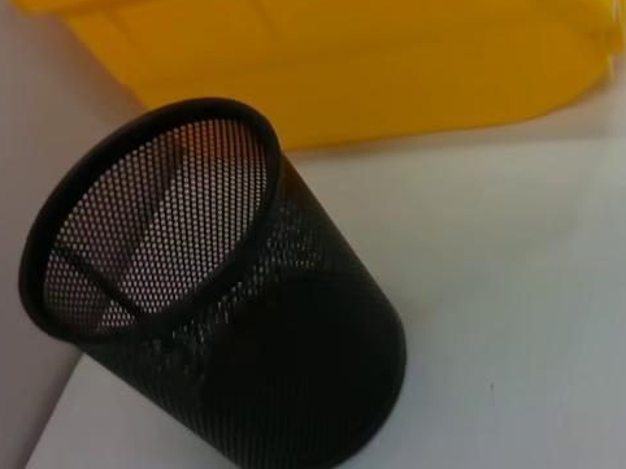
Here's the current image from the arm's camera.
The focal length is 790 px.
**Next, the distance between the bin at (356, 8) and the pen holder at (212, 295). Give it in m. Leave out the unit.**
0.13

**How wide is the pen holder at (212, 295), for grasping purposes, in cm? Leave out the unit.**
8

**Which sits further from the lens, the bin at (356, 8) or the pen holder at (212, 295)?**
bin

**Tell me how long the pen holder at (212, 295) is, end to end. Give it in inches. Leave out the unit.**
5

